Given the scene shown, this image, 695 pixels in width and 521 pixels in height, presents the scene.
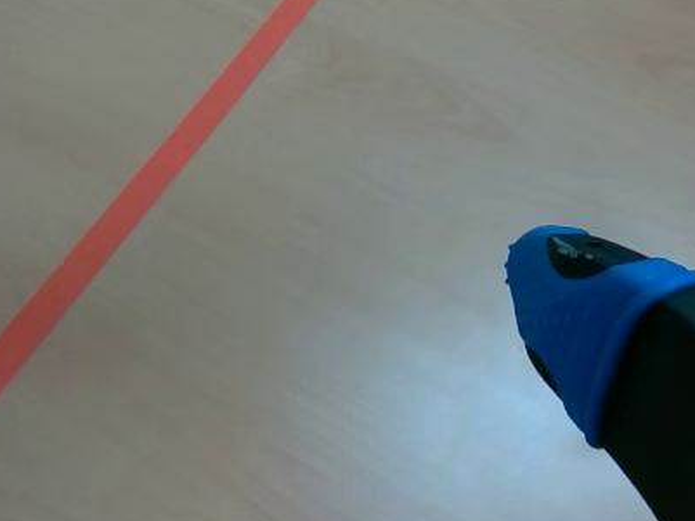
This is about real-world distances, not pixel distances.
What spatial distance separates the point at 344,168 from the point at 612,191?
155 mm

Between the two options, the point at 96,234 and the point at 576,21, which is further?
the point at 576,21

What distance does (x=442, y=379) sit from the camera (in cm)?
33.4

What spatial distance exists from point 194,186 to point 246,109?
0.208ft

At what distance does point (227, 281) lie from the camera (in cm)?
35.0

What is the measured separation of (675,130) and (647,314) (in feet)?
1.271

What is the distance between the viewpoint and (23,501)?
289mm

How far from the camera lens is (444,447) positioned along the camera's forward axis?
31.8 centimetres

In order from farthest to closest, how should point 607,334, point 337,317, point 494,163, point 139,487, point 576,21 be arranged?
point 576,21
point 494,163
point 337,317
point 139,487
point 607,334

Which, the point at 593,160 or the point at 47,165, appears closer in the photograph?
the point at 47,165

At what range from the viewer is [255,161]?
389 mm

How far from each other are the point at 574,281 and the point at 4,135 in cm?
37.7

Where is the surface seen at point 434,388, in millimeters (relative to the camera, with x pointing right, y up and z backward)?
(41, -61, -332)

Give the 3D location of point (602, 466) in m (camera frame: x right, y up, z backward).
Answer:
(0.115, -0.094, -0.320)

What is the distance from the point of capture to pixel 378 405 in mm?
325

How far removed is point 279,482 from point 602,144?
272 mm

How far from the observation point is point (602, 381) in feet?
0.305

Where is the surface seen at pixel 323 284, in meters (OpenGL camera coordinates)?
(-0.013, -0.012, -0.354)

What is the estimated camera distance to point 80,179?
37.2 cm

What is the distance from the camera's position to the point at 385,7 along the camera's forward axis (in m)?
0.460

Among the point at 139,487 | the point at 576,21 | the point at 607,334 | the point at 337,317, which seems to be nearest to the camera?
the point at 607,334

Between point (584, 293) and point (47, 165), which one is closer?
point (584, 293)

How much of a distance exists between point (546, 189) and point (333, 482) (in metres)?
0.204
